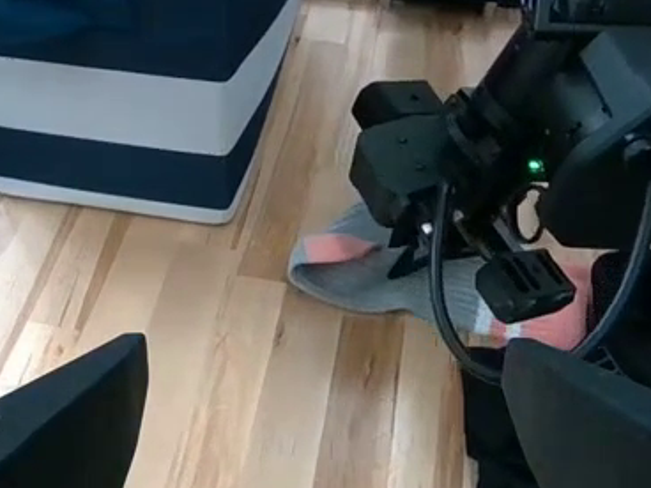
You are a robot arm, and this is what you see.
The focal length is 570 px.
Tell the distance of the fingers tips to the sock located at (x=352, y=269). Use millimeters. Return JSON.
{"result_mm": 335}
